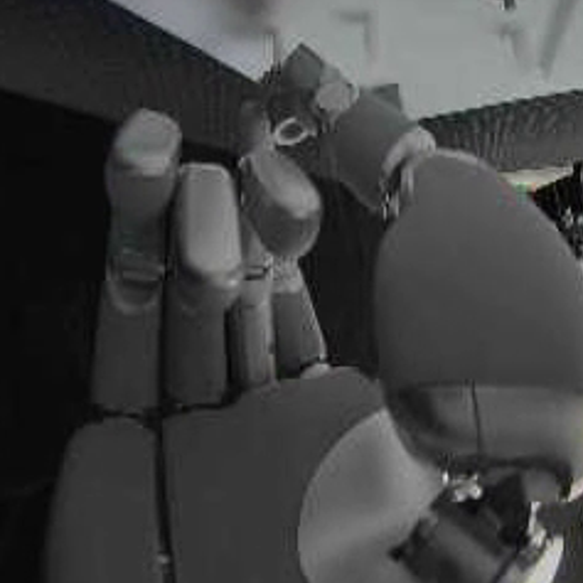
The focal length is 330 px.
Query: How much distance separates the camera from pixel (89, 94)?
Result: It's 17.9 cm away.
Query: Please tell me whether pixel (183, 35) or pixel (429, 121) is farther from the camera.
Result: Pixel (429, 121), I'd say.
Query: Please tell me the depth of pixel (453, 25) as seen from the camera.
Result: Around 11.3 cm.
